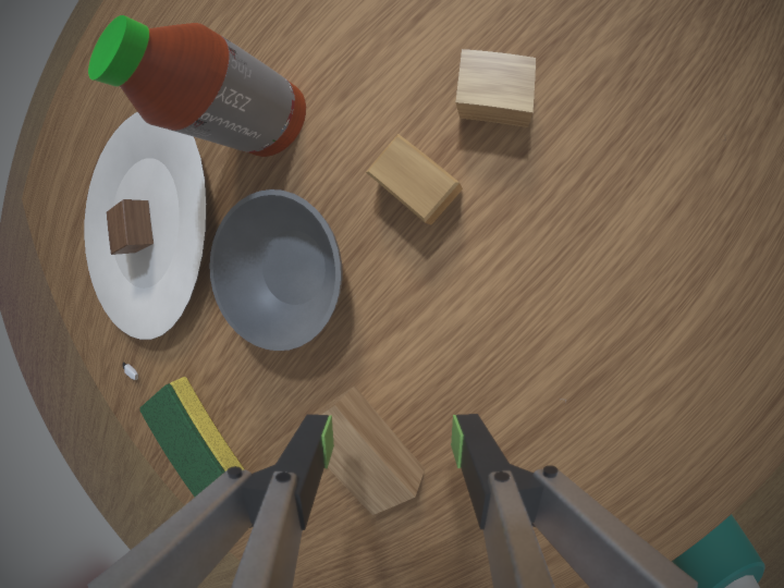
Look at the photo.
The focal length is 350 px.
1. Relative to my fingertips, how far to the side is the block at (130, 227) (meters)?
left by 0.211 m
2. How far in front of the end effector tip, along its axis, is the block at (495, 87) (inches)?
about 1.4 in
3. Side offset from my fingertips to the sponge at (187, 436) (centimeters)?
left by 16.9 cm
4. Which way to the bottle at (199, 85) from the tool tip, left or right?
left
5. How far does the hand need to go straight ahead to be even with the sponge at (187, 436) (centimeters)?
about 10.0 cm
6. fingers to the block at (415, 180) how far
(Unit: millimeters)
about 117 mm
